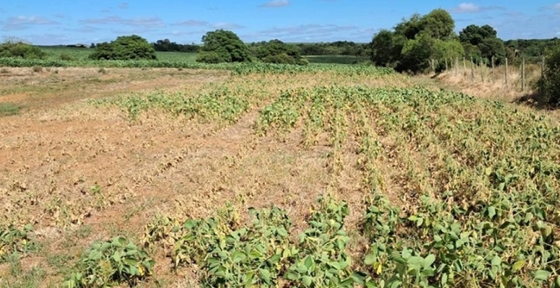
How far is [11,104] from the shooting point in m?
16.6

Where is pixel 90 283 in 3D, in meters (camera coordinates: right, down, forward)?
(-1.63, 1.20, 3.82)

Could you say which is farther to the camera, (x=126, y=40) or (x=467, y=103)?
(x=126, y=40)

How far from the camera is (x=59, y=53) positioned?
7293 centimetres

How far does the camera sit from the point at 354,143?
9.04m

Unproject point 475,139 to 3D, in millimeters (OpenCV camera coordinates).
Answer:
(3615, -80, 7911)

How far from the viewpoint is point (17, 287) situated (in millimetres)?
4033

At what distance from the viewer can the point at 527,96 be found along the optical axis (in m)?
14.5

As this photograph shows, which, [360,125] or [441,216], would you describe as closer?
[441,216]

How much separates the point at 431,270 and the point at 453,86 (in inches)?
822

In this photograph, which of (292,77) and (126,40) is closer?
(292,77)

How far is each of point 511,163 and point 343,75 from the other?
71.6 ft

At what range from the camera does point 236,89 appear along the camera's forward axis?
1818 cm

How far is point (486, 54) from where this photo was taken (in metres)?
51.2

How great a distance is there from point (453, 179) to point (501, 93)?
12011 millimetres

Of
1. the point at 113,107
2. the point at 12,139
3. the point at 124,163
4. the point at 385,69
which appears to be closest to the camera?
the point at 124,163

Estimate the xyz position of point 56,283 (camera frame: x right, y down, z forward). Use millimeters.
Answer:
(-2052, 1284, 4112)

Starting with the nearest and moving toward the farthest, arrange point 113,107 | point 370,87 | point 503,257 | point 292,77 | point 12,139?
point 503,257, point 12,139, point 113,107, point 370,87, point 292,77

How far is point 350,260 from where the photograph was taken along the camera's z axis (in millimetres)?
3492

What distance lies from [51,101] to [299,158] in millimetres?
13743

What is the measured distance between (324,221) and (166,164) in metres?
4.29

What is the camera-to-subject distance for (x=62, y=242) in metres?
5.03

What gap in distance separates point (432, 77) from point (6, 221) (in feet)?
93.2
